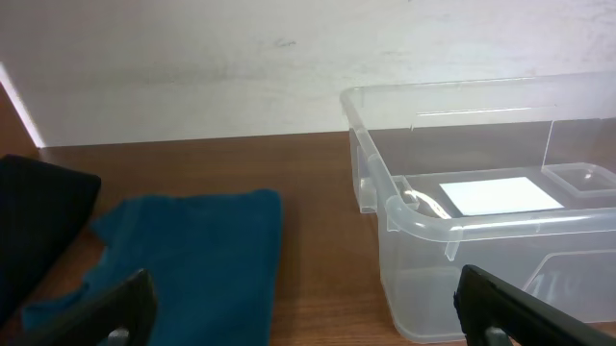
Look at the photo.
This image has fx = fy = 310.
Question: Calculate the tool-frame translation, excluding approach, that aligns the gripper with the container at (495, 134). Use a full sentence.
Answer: To center the container at (495, 134) on the tool axis, the gripper moves 26 cm right and 7 cm down.

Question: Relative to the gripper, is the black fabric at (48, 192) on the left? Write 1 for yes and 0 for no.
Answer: 1

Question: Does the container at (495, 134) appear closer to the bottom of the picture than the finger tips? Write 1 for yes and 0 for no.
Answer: 0.

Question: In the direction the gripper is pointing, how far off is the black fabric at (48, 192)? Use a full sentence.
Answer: Measured along the approach axis, the fingertips are short of the black fabric at (48, 192) by 26 cm.

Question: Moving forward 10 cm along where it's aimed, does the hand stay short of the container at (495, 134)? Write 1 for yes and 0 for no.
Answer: 1

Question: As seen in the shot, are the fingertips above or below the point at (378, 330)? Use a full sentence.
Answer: The fingertips appear above the point at (378, 330) in the shot.

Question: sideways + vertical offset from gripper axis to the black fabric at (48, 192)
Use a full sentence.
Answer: The alignment correction needed for the black fabric at (48, 192) in the end effector's frame is 32 cm left and 12 cm down.

